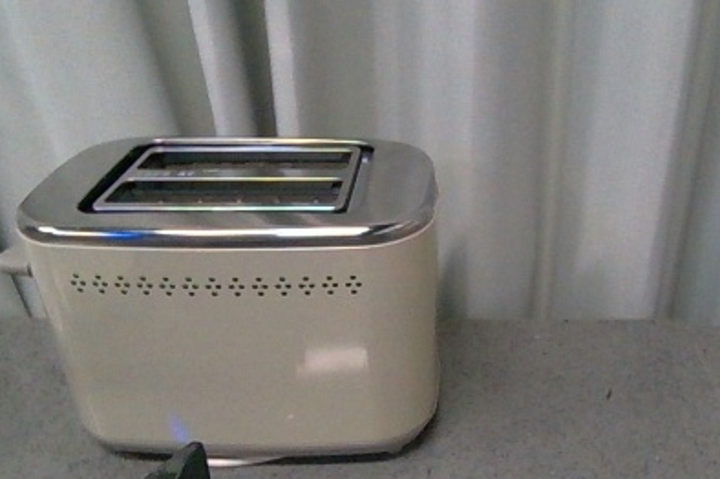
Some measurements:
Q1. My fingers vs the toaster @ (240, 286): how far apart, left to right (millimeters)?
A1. left by 119 millimeters

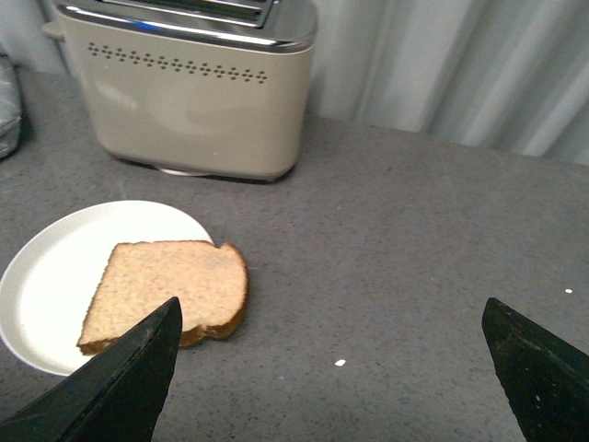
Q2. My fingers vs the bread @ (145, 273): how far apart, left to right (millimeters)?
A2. left by 145 millimeters

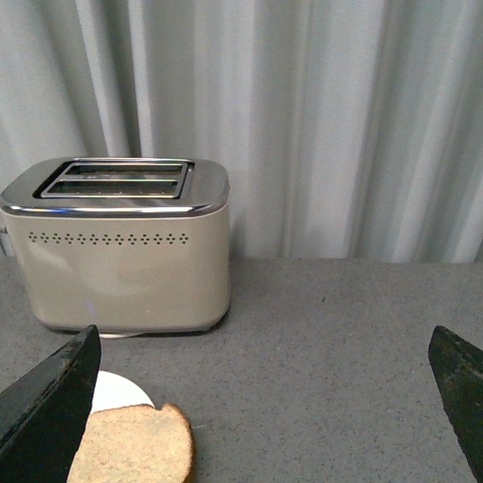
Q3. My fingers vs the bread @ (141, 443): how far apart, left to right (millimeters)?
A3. left by 80 millimeters

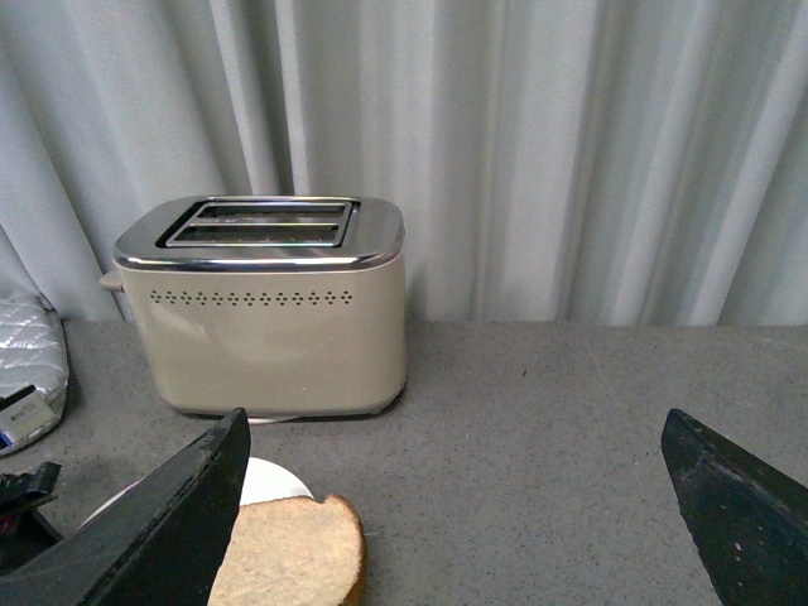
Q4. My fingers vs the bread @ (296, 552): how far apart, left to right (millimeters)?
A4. left by 84 millimeters

